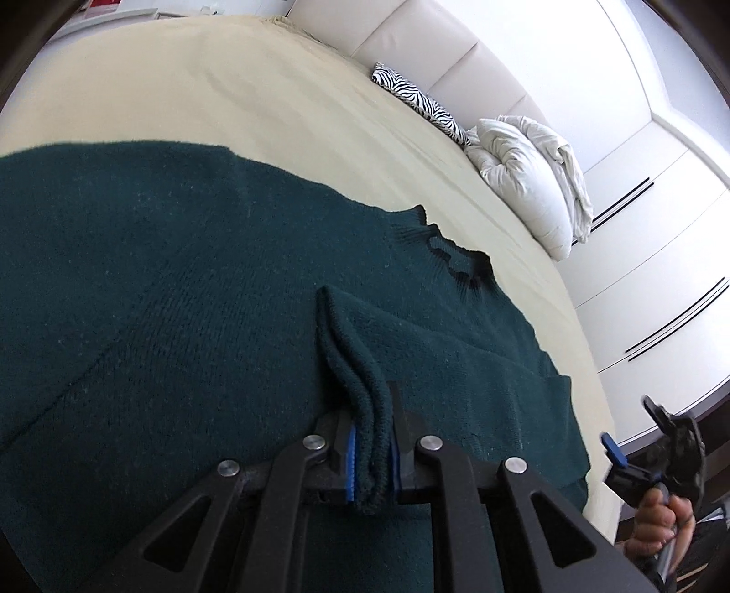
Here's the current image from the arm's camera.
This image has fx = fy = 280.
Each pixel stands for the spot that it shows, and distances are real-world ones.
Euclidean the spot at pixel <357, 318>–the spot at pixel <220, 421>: 8.0 cm
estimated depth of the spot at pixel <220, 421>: 7.9 cm
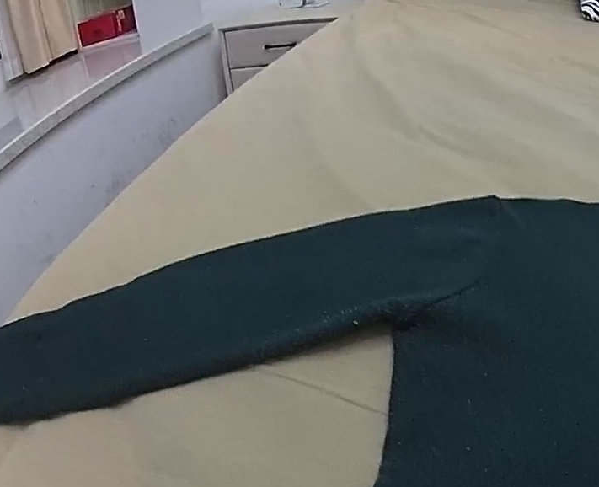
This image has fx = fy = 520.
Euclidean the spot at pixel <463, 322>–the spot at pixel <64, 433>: 27.8 cm
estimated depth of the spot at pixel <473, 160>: 51.2 cm
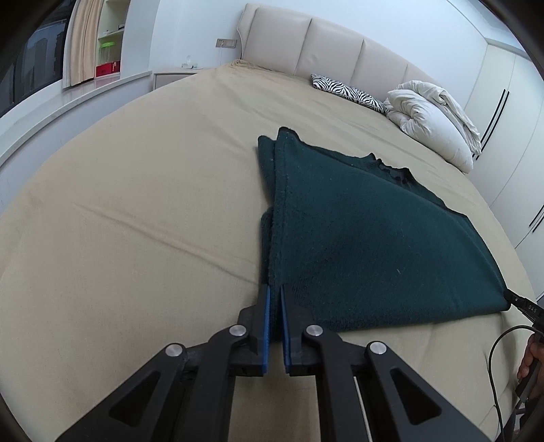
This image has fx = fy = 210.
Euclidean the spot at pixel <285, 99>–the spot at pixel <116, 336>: 65.5 cm
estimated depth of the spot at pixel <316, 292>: 13.6 cm
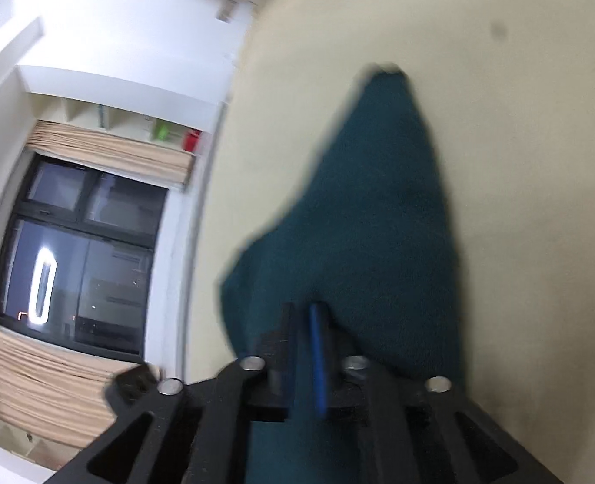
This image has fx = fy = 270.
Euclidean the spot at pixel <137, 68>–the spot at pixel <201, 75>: 48.2 cm
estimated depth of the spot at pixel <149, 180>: 212.5 cm
